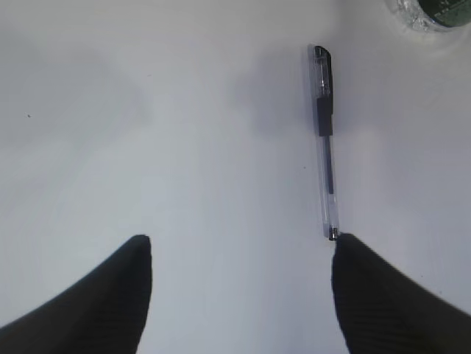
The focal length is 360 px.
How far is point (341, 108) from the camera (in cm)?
28.7
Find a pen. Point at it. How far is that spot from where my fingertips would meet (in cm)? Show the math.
Where the fingertips would meet: at (242, 260), depth: about 12.0 cm
Pen: at (324, 139), depth: about 28.6 cm
Ahead = object depth - fingertip depth = 28.6 - 12.0 = 16.6 cm
Right of the fingertips: about 6.8 cm
Down from the fingertips: about -5.2 cm
Total distance = sqrt(ahead^2 + right^2 + down^2) = sqrt(16.6^2 + 6.8^2 + (-5.2)^2) = 18.7 cm
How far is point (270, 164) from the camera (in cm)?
28.3
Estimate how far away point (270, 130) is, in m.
0.282
